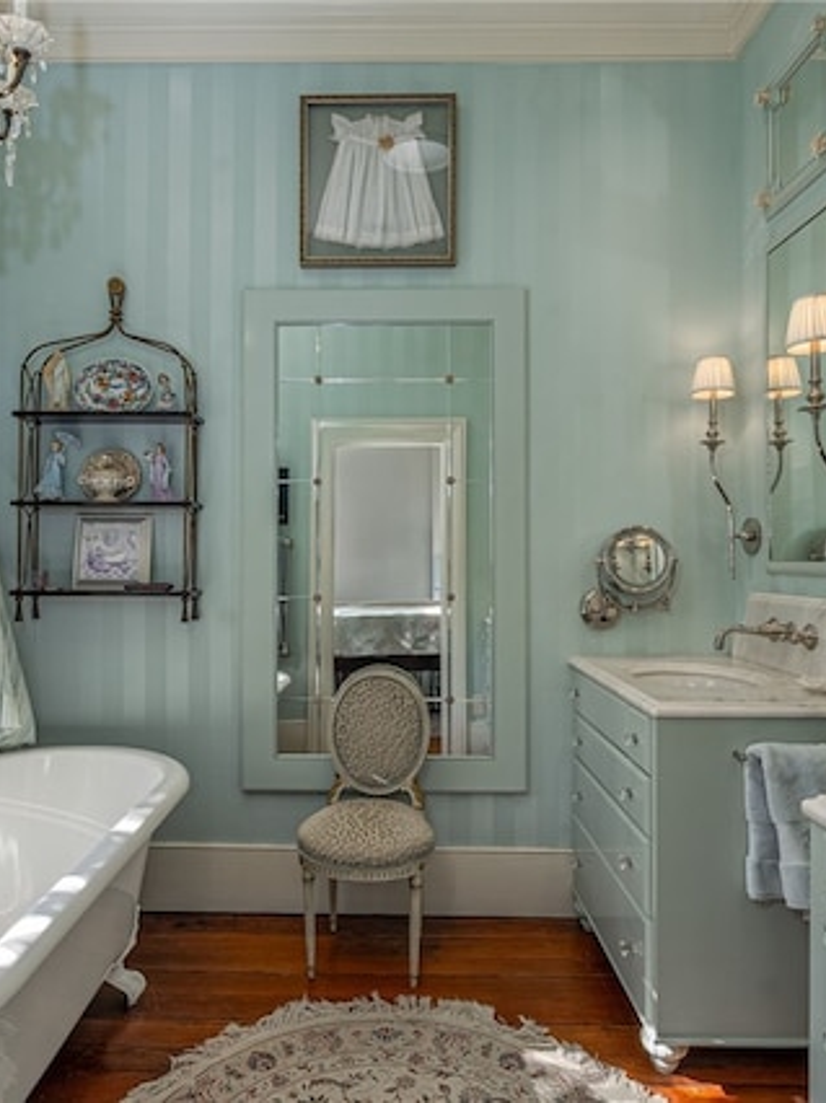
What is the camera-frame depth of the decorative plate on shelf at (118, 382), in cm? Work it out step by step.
Edges: (73, 388), (153, 388)
Actual span across the view ≈ 28.1 cm
Span in the image = 153 - 73 = 80 px
Focal length ≈ 790 px
Distance from the camera = focal length * actual span / span in the image = 790 * 28.1 / 80 = 277.5 cm
